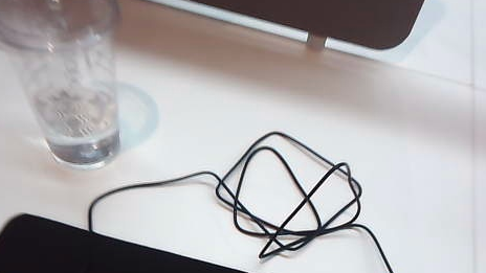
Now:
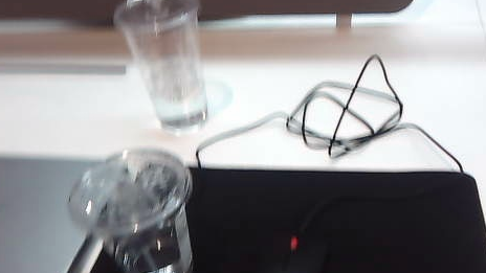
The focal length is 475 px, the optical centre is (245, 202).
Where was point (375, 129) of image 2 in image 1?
[322, 221]
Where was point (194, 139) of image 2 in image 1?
[92, 184]
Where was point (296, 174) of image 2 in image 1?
out of view
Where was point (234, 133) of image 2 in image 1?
[147, 184]
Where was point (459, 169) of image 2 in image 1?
out of view
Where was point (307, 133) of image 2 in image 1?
[240, 210]
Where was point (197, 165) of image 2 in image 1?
[86, 228]
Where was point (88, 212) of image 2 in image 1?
out of view
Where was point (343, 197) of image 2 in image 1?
out of view
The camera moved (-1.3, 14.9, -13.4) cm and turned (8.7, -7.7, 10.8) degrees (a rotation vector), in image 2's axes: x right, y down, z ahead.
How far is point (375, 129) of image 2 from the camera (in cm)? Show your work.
Match in image 1: (322, 221)
Lens distortion: small
Without the rotation = (322, 221) rotated by (-8.7, 7.7, -10.8) degrees = (400, 274)
Disparity in y = 274 - 129 = 145 px
Pixels from centre = 274 - 202 = 72 px
Depth = (focal length · move down - pixels from centre · move ahead) / disparity = (475 · 14.9 - 72 · (-13.4)) / 145 = (7077.5 - (-964.8)) / 145 = 8042.3 / 145 = 55.5 cm
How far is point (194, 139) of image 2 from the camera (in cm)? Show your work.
Match in image 1: (92, 184)
Lens distortion: small
Without the rotation = (92, 184) rotated by (-8.7, 7.7, -10.8) degrees = (165, 278)
Disparity in y = 278 - 139 = 139 px
Pixels from centre = 278 - 202 = 76 px
Depth = (focal length · move down - pixels from centre · move ahead) / disparity = (475 · 14.9 - 76 · (-13.4)) / 139 = (7077.5 - (-1018.4)) / 139 = 8095.9 / 139 = 58.2 cm
